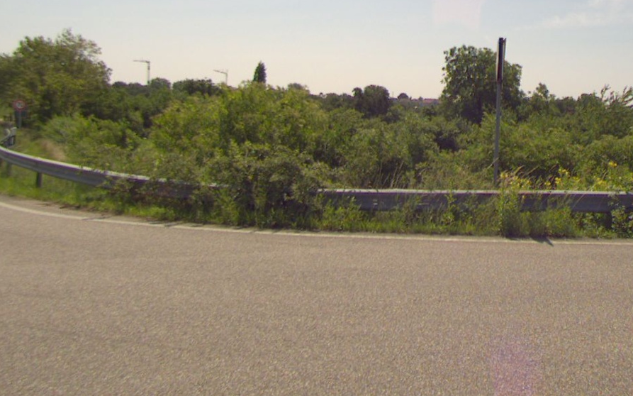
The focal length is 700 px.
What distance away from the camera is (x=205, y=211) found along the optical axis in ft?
36.6

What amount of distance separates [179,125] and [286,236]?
27.6 feet

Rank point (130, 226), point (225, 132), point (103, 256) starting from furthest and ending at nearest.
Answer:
point (225, 132), point (130, 226), point (103, 256)

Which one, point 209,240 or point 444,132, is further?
point 444,132

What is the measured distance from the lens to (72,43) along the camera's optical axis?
200 ft

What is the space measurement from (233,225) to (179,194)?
154 centimetres

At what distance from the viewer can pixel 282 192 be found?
10.7m

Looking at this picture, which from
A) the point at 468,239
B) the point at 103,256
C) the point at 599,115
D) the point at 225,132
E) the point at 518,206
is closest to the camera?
the point at 103,256

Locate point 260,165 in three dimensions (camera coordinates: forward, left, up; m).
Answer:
(10.55, 0.78, 0.46)

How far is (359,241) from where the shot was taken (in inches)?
348

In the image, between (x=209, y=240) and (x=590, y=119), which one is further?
(x=590, y=119)

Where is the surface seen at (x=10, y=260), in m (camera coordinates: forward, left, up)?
(8.26, 3.20, -0.60)

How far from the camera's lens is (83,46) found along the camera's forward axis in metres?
59.9

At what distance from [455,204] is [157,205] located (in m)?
4.96

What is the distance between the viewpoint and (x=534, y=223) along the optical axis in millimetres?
9368

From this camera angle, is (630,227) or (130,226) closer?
(630,227)

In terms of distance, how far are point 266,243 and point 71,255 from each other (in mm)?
2155

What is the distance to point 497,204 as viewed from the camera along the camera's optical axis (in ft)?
31.3

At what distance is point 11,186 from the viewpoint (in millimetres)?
15699

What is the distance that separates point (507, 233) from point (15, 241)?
20.4 ft

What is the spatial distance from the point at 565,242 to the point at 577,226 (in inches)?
33.8

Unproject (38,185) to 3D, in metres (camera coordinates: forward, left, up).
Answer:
(16.41, 5.87, 0.31)

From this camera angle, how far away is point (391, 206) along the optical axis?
10.2m
